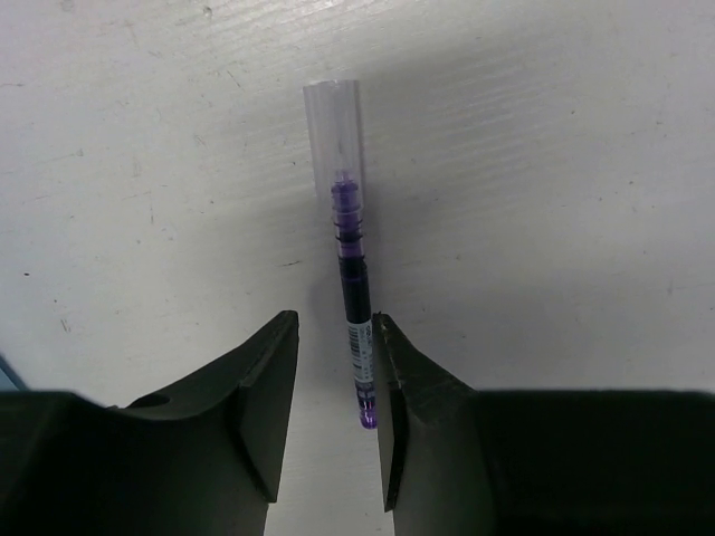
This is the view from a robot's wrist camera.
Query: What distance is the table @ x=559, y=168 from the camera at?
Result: 139 mm.
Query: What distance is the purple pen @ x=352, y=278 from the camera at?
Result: 155 mm.
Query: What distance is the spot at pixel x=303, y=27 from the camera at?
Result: 124 mm.
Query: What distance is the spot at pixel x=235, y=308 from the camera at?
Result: 173 mm.
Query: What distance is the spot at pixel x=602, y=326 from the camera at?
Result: 168 mm.
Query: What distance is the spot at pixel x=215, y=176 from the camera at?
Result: 147 mm.
